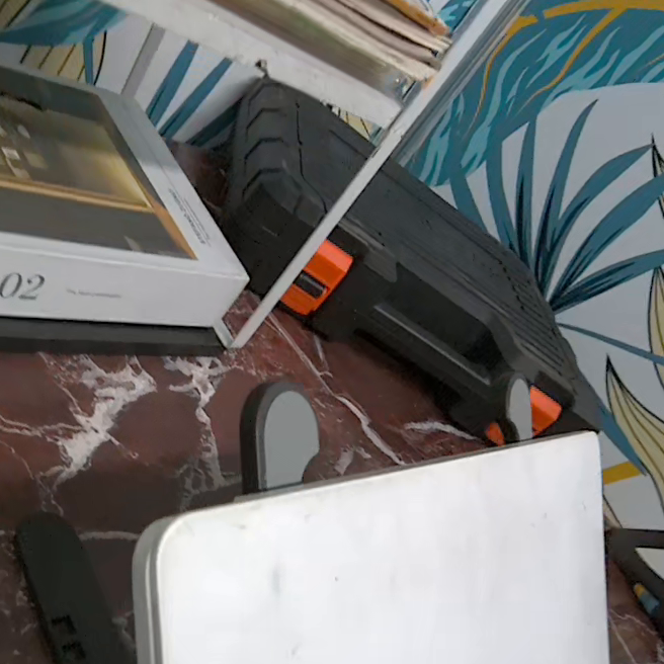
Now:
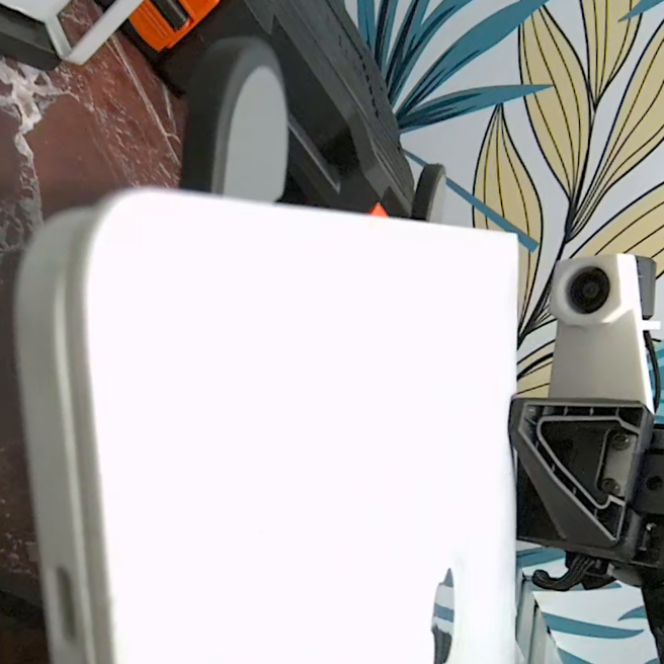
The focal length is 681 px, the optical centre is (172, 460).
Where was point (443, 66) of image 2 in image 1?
[589, 248]
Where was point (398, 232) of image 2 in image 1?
[424, 467]
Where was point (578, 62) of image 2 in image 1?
out of view
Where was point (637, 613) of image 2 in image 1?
out of view
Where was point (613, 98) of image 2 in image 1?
out of view
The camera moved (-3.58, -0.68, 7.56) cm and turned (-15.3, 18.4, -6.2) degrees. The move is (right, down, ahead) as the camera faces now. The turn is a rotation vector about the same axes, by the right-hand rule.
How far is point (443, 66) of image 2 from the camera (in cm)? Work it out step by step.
In image 1: (589, 248)
Lens distortion: small, but non-square pixels can throw off triangulation
Depth ~ 68.5 cm
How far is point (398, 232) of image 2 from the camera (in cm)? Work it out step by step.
In image 1: (424, 467)
Lens distortion: small, but non-square pixels can throw off triangulation
Depth ~ 13.9 cm
